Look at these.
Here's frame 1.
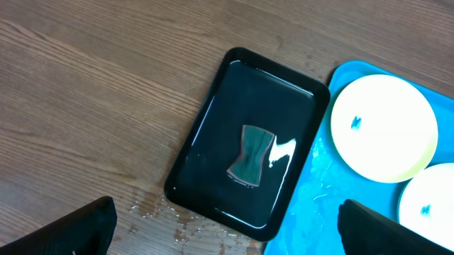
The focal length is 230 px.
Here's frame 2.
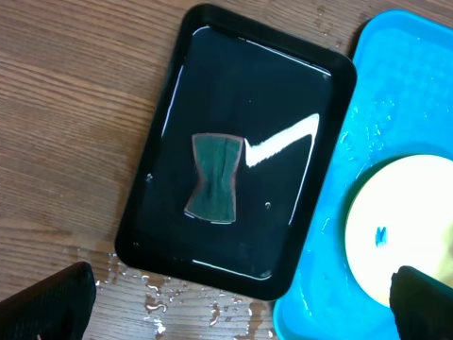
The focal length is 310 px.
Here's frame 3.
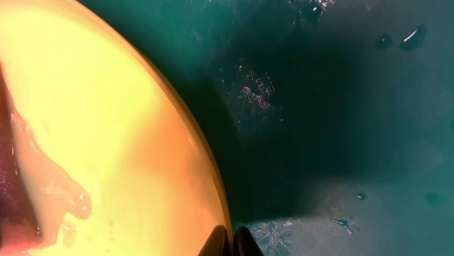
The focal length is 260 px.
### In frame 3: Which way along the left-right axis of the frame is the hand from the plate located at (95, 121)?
right

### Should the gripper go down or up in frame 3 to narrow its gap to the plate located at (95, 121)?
up

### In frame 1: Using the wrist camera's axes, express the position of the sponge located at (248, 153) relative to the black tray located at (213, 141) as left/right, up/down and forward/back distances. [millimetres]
61 millimetres to the right, 20 millimetres down and 0 millimetres back

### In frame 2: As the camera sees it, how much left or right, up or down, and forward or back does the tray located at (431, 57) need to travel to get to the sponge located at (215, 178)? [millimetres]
256 millimetres to the left, 144 millimetres down and 46 millimetres back

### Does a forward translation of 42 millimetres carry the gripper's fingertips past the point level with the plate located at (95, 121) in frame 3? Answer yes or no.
yes

